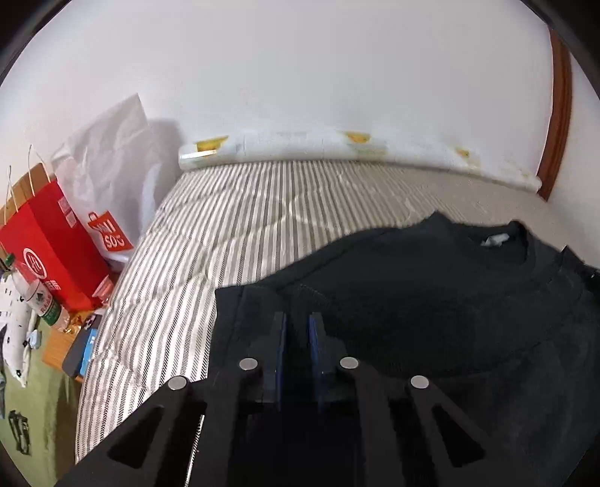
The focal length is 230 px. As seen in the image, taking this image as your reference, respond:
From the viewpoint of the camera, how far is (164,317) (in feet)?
0.504

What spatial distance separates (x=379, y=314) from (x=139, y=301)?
0.191 metres

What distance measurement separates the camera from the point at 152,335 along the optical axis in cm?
14.1

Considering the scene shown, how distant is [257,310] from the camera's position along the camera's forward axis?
0.451 ft

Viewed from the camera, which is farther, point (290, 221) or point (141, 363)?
point (290, 221)

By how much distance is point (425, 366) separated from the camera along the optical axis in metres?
0.117

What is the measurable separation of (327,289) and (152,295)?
5.73 inches

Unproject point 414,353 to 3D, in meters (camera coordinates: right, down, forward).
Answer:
(0.075, 0.060, 0.124)

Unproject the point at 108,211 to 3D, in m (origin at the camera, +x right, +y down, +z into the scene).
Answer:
(-0.306, -0.078, 0.275)

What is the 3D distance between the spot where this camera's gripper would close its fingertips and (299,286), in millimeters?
34

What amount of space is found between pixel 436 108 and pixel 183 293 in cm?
51.0

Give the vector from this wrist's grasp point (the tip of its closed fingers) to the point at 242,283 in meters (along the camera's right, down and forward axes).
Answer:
(-0.043, -0.015, 0.047)

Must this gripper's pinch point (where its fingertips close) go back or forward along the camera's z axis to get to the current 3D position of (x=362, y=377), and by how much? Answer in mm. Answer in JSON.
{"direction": "back", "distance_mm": 61}

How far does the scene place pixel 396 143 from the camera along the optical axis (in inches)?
13.23

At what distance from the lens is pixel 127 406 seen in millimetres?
100

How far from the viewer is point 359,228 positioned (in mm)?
222

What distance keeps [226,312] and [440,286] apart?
0.157 metres

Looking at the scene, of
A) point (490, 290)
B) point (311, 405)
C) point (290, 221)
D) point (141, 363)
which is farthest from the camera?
point (290, 221)

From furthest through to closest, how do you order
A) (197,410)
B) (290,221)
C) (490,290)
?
(290,221) → (490,290) → (197,410)

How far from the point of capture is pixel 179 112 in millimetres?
309

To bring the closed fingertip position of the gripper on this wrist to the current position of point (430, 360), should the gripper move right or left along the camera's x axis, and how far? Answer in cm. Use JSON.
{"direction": "right", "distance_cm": 8.6}

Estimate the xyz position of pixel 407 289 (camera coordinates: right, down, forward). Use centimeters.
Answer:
(8.0, 2.2, 15.2)

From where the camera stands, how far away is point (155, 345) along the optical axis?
136mm

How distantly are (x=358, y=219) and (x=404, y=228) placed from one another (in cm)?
5.2

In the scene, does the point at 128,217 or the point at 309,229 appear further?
the point at 128,217

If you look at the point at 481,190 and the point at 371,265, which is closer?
the point at 371,265
